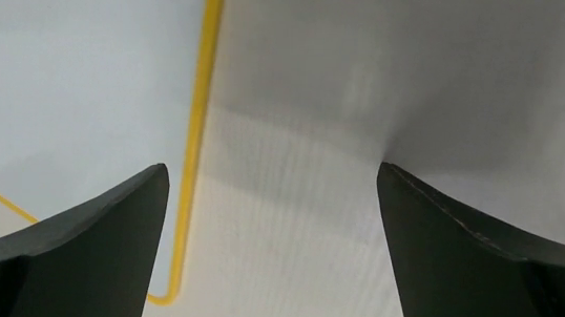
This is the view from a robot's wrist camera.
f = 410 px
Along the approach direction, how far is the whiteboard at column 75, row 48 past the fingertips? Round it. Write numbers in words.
Eight centimetres
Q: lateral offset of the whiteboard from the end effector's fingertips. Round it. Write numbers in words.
Left by ten centimetres
